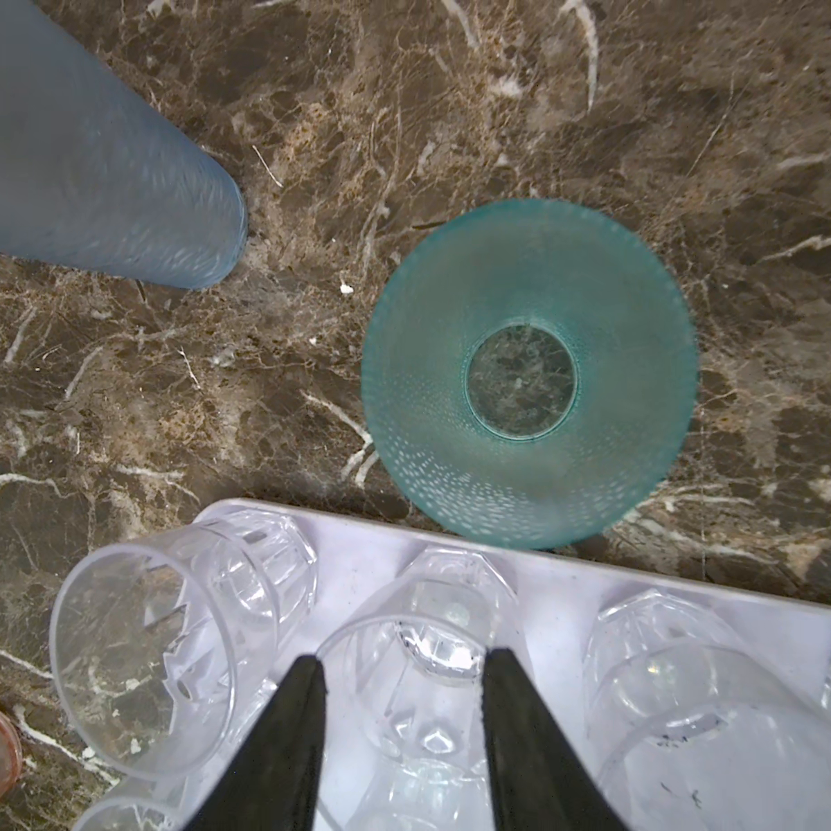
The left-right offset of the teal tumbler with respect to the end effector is 6.2 cm right.
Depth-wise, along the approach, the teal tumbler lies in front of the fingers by 14.4 cm.
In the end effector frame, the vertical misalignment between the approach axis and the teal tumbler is 0.2 cm up.
